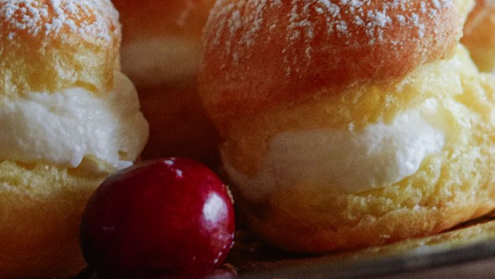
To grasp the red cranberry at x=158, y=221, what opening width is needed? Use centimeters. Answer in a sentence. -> The breadth of the red cranberry at x=158, y=221 is about 2.0 cm.
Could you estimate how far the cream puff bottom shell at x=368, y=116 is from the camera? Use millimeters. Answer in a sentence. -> The camera sees the cream puff bottom shell at x=368, y=116 at a depth of 281 mm.
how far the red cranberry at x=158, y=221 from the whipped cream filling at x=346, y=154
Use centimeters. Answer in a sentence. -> From the red cranberry at x=158, y=221 to the whipped cream filling at x=346, y=154 it is 2.8 cm.
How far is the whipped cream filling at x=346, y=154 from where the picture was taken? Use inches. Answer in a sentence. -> The whipped cream filling at x=346, y=154 is at a depth of 11.0 in.
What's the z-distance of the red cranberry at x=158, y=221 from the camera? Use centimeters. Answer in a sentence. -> The distance between the lens and the red cranberry at x=158, y=221 is 26.7 cm.
